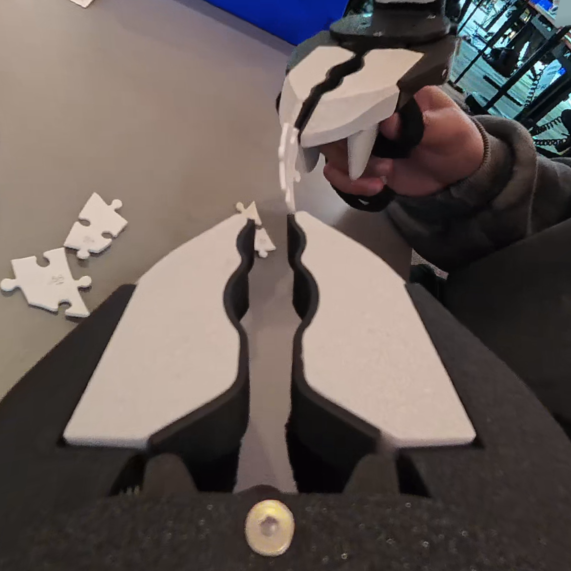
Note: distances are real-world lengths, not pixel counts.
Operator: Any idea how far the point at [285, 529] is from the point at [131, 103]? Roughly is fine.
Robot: Close to 30 centimetres.
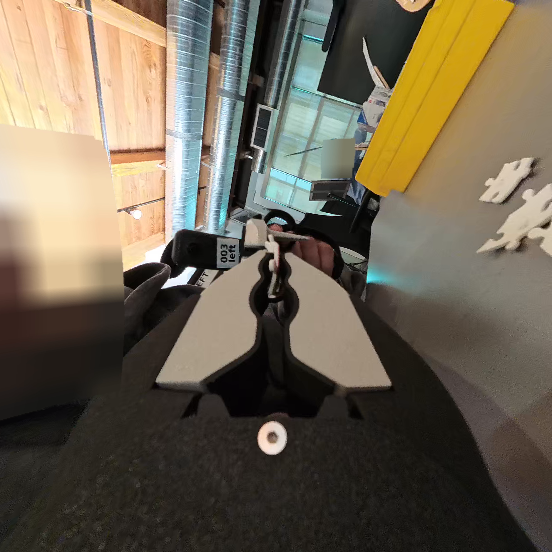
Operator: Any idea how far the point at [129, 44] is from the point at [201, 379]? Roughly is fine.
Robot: Close to 363 centimetres.
